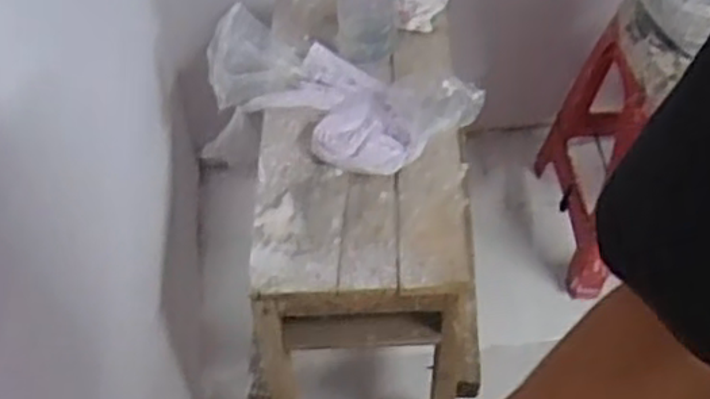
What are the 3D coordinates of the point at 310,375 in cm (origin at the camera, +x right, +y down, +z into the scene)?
(-7.0, 27.4, 137.9)

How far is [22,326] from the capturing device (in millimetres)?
1333

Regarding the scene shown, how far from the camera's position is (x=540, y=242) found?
1.686m

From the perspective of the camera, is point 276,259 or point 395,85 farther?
point 395,85

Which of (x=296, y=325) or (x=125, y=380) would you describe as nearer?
(x=296, y=325)

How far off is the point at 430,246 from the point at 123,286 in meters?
0.565

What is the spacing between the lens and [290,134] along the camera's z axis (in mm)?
1175

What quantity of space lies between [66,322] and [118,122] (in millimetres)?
322

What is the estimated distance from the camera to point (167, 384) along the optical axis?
1.419 meters

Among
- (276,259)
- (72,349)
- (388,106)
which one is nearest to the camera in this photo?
(276,259)

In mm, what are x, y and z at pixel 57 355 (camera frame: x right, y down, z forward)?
(-457, 239, 1356)

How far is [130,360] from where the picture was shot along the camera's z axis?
4.605ft

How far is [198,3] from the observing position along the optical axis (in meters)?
1.239

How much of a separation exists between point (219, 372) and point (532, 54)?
0.805 metres

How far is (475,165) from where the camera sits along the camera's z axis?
1.702 meters

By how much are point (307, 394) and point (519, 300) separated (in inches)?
19.64

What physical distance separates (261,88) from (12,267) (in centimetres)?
47.6

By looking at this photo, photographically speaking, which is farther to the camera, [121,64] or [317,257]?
[121,64]

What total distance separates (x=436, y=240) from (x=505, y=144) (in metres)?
0.678

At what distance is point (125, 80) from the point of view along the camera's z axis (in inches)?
50.75

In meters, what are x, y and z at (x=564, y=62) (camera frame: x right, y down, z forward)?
(0.393, -0.256, 1.672)

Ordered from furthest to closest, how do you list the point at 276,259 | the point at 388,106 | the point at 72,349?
the point at 72,349, the point at 388,106, the point at 276,259

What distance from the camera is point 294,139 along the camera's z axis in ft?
3.830
